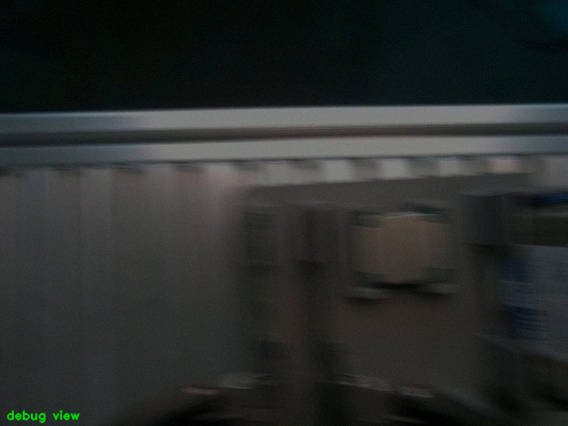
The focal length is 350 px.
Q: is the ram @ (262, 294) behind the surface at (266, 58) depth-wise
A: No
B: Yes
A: A
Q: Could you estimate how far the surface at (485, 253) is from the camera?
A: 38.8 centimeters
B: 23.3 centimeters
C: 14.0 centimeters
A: B
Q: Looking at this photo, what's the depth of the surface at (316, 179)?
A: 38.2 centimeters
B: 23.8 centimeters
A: B
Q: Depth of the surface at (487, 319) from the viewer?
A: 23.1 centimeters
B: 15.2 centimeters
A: A
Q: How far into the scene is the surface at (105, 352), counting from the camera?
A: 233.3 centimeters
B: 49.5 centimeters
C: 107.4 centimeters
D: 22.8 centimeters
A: D
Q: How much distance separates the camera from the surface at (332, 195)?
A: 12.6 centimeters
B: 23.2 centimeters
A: B
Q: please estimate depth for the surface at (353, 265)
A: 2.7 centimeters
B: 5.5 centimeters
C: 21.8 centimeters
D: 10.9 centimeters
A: C
